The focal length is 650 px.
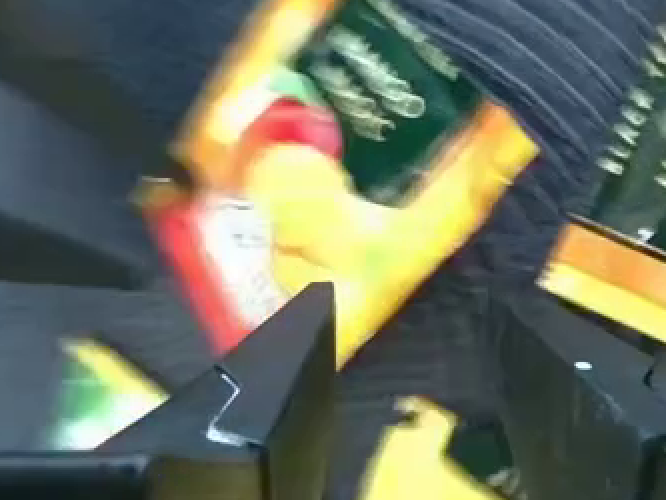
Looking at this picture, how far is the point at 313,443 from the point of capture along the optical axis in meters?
0.09

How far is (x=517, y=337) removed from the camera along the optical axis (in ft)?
0.30

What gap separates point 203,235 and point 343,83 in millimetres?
47

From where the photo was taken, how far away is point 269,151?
0.14 m

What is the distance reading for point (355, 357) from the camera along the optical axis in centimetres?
13.0

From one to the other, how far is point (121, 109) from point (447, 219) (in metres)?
0.08

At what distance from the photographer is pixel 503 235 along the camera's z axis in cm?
11.4

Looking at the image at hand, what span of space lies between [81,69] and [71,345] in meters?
0.07

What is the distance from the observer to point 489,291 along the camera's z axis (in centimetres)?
11.6

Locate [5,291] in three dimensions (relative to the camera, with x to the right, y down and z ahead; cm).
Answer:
(-9.0, 1.1, 18.4)

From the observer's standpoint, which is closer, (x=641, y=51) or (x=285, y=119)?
(x=641, y=51)

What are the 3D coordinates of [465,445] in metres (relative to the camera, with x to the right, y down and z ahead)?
(0.024, 0.035, 0.118)

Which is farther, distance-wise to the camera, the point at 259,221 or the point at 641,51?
the point at 259,221

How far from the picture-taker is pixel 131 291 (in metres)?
0.16

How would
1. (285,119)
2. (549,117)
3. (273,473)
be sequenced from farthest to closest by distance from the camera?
(285,119), (549,117), (273,473)

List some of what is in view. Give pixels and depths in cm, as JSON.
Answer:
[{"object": "red-and-yellow packet", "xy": [327, 149], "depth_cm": 12.9}]

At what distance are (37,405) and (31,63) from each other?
0.10 meters

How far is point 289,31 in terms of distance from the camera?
0.13m
